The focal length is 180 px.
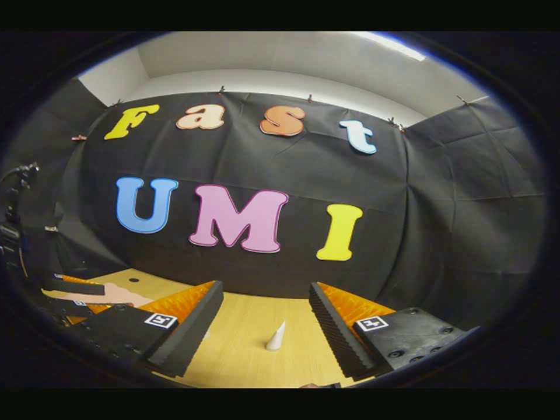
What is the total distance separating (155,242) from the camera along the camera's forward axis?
2.052ft

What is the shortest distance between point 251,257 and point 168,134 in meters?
0.75

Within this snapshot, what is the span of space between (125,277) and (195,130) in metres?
0.91

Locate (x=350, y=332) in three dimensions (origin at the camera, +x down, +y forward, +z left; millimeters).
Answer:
(70, 62, -39)

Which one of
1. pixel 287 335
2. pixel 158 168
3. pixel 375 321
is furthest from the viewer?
pixel 158 168

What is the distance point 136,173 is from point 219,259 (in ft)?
2.01

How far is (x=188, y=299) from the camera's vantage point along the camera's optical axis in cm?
9.4

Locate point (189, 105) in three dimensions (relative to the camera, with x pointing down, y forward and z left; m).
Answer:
(-0.631, 0.636, 0.441)

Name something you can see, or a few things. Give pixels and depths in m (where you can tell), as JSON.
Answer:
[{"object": "suitcase", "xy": [112, 293]}, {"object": "table", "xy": [243, 356]}, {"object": "white tube", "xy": [276, 338], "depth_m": 0.340}]

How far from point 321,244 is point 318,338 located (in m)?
0.44

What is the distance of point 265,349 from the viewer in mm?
352

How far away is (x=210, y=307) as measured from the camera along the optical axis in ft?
0.32

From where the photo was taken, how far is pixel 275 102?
0.70 meters

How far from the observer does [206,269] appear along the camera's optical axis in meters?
0.67

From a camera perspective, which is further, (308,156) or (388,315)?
(308,156)

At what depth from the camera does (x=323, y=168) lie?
2.363 feet

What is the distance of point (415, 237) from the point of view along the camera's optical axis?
0.73 metres

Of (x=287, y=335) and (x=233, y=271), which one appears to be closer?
(x=287, y=335)
